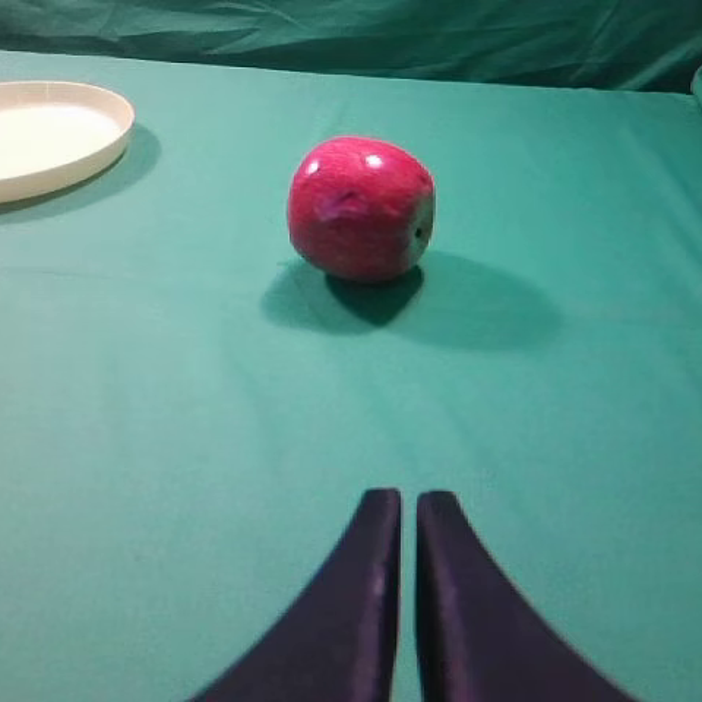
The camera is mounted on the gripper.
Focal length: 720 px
the apple at (361, 206) est. width: 79 mm
farther object (the apple at (361, 206) | the plate at (25, 138)): the plate
Euclidean distance the plate at (25, 138) to the apple at (361, 206): 333 mm
